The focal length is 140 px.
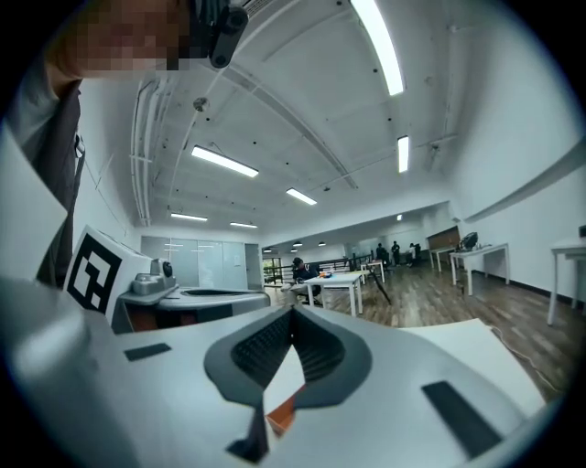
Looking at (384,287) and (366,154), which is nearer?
(366,154)

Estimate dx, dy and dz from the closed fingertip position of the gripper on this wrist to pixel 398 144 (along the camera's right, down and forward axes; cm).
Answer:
(181.4, -166.6, 168.8)

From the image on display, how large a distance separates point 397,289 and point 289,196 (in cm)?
447.7

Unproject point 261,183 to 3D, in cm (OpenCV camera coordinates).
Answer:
(-100.7, -164.3, 396.0)

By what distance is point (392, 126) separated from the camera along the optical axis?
6.416 ft

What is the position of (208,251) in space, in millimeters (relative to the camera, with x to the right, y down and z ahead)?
(-3451, 576, 4990)

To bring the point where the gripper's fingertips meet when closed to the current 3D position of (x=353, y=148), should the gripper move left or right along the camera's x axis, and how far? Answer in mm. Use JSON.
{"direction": "right", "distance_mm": 1355}

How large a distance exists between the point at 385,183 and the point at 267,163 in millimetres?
3646

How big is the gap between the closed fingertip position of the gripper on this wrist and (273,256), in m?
5.996

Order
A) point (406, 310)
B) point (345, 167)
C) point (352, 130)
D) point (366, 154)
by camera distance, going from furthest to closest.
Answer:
point (345, 167)
point (366, 154)
point (352, 130)
point (406, 310)

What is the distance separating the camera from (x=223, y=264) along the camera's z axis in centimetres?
536.7

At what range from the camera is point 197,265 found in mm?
4534

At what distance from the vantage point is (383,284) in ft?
12.051

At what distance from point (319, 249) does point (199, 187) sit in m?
5.239

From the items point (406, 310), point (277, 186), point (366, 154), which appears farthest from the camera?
point (277, 186)

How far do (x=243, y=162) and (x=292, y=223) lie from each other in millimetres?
3349

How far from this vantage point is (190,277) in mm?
4242

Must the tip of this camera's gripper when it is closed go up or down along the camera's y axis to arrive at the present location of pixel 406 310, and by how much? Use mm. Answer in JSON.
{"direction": "down", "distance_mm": 1175}

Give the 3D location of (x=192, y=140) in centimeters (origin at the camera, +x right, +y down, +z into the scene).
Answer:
(-204.1, -195.1, 205.2)

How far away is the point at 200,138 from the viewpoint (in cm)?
207.8

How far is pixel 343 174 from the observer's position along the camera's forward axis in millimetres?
3592

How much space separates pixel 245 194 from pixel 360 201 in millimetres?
3875

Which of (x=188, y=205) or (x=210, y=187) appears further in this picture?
(x=188, y=205)

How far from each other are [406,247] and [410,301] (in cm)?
355.4

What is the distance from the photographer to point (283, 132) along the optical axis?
2.324m

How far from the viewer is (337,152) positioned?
281.9 centimetres

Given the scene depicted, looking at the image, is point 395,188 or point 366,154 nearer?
point 366,154
